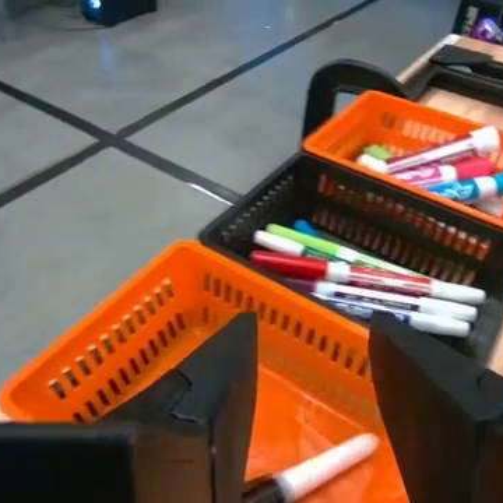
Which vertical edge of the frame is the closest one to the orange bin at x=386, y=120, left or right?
Right
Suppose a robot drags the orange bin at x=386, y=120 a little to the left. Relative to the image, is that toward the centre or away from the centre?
Toward the centre
